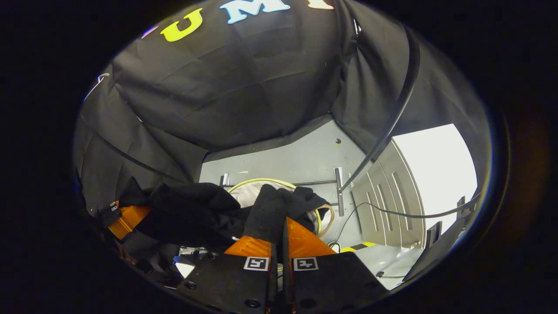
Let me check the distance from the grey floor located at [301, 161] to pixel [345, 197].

361 millimetres

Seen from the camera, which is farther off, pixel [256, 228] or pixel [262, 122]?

pixel [262, 122]

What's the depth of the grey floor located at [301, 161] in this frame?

842 millimetres

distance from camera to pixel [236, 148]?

1014 millimetres

